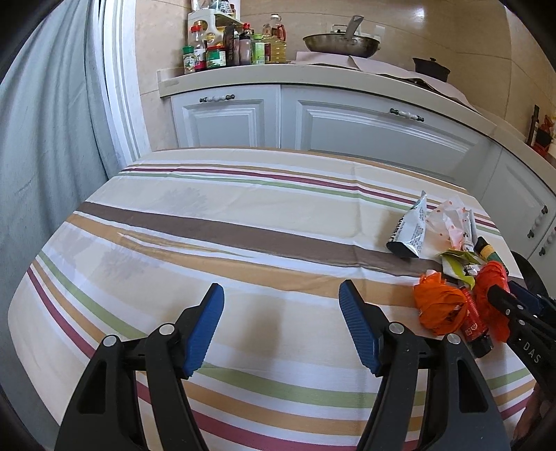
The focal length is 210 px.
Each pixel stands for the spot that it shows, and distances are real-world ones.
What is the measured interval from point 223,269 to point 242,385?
10.2cm

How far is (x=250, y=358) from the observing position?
0.127 m

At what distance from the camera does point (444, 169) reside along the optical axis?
588 mm

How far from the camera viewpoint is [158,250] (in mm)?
197

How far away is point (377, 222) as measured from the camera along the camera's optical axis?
0.236 m

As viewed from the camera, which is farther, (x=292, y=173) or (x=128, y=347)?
(x=292, y=173)

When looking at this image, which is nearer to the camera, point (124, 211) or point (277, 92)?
point (124, 211)

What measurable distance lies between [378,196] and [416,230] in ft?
0.333

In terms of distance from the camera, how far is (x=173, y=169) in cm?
34.0

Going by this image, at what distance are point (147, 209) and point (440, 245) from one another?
38.5 centimetres

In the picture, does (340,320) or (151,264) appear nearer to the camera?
(340,320)

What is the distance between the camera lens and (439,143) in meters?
0.531

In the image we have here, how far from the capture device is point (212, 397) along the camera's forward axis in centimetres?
10.3

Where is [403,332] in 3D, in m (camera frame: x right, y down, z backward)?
(0.050, 0.040, -0.069)

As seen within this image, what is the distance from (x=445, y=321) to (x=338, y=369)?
0.296 feet

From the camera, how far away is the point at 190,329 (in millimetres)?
75

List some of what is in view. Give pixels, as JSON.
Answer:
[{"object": "grey curtain", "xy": [41, 156]}]

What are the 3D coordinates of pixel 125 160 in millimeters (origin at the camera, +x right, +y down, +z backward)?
(-469, -218, -491)
